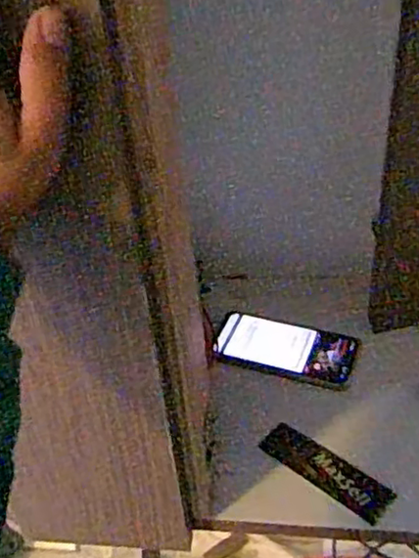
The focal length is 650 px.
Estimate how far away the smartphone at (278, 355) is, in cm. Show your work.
Edge pixels: (215, 335), (354, 366)
Real size across the view ≈ 16.6 cm
Size in the image = √((354 − 215)² + (366 − 335)²) = 142 px
Distance from the camera = focal length × real size / size in the image = 650 × 16.6 / 142 = 76.0 cm
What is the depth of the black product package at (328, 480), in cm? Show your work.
Edge pixels: (269, 431), (385, 511)
Real size across the view ≈ 13.9 cm
Size in the image = √((385 − 269)² + (511 − 431)²) = 141 px
Distance from the camera = focal length × real size / size in the image = 650 × 13.9 / 141 = 64.1 cm
